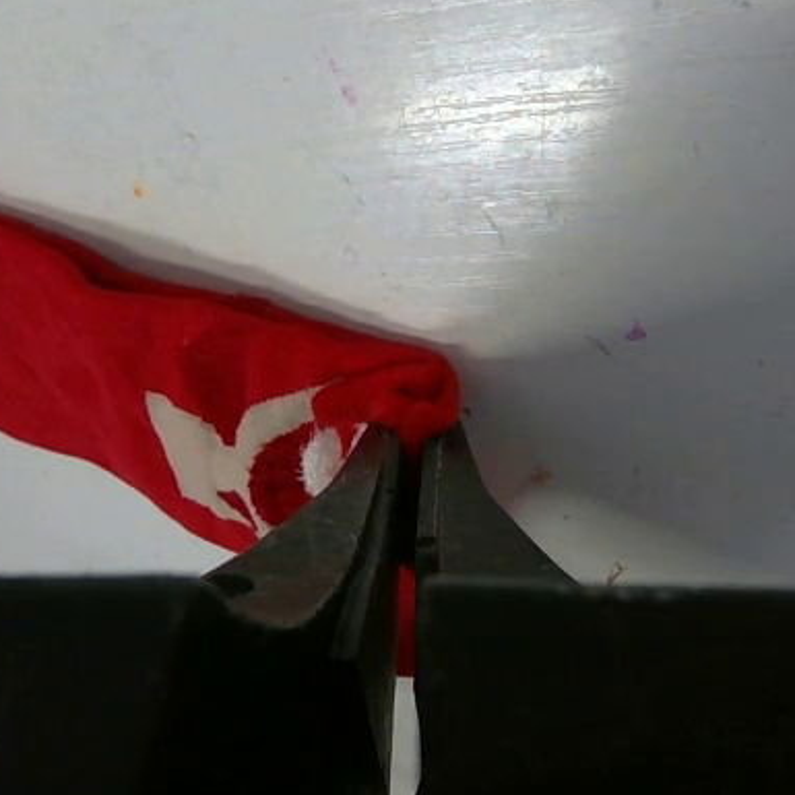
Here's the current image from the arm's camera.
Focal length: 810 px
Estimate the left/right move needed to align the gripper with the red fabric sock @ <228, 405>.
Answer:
left 3.9 cm
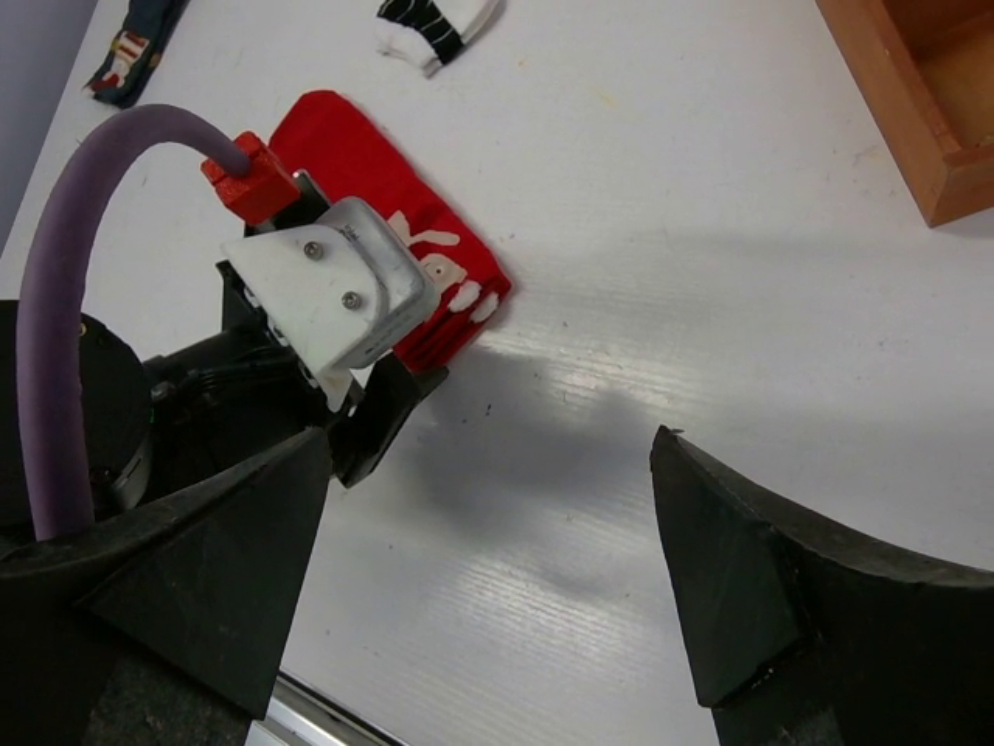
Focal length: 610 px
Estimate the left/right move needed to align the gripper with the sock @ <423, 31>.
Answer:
left 5.7 cm
